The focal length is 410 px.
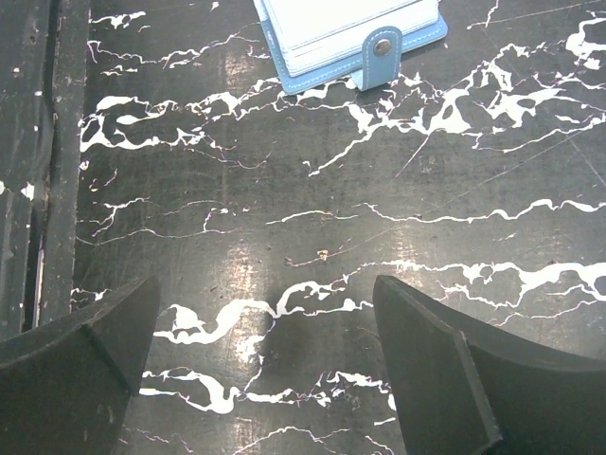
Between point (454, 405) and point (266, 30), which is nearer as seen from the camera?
point (454, 405)

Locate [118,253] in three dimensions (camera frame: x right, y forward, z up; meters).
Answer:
(-0.118, 0.255, -0.017)

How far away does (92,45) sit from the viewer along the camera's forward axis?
28.6 centimetres

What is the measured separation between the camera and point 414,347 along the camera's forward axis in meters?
0.109

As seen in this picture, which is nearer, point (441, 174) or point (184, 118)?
point (441, 174)

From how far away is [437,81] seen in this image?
9.94 inches

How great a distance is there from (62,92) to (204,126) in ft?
0.387

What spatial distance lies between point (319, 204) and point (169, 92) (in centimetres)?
12.9

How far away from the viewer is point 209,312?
0.242 metres

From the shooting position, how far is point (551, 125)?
24.1 cm

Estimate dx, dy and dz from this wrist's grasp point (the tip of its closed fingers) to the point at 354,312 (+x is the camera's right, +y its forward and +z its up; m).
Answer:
(0.042, 0.085, -0.027)

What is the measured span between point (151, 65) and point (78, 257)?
13.9 cm

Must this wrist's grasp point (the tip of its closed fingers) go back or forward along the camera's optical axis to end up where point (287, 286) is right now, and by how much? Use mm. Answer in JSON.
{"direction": "forward", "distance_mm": 92}

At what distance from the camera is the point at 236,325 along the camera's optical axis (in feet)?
0.783

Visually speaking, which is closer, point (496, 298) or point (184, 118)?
point (496, 298)

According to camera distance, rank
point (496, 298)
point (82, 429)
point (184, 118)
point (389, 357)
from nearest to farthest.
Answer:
point (82, 429) < point (389, 357) < point (496, 298) < point (184, 118)

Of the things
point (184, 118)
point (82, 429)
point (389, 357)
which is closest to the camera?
point (82, 429)

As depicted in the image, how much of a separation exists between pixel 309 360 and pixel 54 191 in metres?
0.206

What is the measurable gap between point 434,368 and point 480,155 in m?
0.177

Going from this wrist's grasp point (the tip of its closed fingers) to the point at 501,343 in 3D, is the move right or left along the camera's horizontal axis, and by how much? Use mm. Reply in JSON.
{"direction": "right", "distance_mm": 53}

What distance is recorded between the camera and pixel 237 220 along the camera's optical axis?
0.821ft

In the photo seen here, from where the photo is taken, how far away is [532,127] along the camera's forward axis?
0.242 m

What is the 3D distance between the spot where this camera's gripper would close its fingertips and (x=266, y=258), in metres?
0.096

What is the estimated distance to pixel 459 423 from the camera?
8.5cm

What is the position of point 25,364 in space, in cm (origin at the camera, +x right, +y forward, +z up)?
(-4.8, 6.7, -2.4)

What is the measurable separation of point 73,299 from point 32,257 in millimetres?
47

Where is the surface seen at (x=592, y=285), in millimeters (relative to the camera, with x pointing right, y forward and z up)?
(150, 224, -30)
